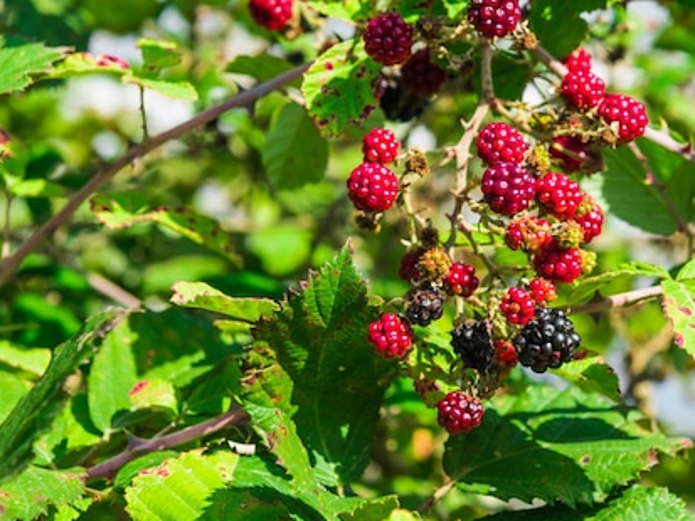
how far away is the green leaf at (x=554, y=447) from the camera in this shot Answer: roughly 54.5cm
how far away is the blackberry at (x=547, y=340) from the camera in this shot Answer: roughly 47.6cm
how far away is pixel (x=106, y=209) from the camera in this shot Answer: roughly 63.4cm
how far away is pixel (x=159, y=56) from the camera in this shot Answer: roughly 62.0cm
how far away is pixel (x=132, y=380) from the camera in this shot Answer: roughly 57.8cm
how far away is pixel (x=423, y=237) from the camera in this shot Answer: roughly 49.9cm
